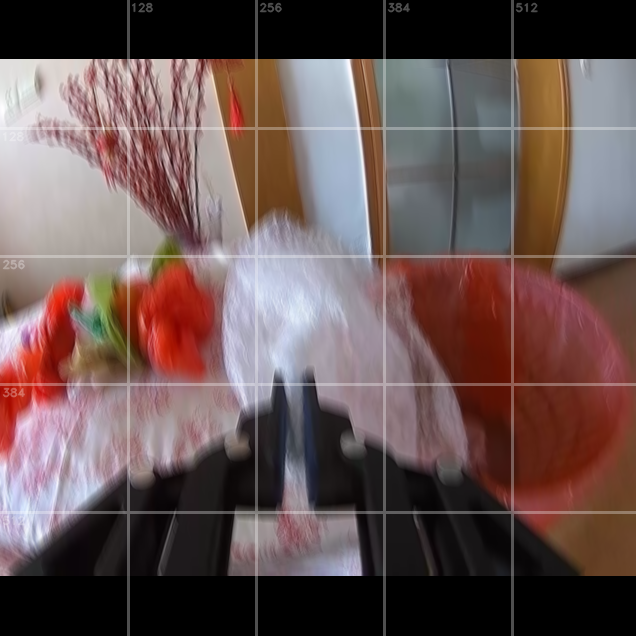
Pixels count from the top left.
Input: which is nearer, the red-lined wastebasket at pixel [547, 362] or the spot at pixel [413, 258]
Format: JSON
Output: {"estimate": "red-lined wastebasket at pixel [547, 362]"}
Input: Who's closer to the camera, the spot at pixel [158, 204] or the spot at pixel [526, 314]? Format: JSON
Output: {"estimate": "spot at pixel [526, 314]"}
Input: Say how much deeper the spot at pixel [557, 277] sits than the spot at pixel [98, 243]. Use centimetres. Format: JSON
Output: {"estimate_cm": 57.3}
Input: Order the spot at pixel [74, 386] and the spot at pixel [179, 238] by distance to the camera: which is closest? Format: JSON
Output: {"estimate": "spot at pixel [74, 386]"}
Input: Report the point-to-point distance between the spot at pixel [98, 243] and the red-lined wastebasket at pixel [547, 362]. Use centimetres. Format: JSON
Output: {"estimate_cm": 109.2}
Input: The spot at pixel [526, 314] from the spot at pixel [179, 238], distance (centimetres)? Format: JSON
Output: {"estimate_cm": 57.9}
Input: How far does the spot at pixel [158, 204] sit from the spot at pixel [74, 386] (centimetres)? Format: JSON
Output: {"estimate_cm": 38.5}
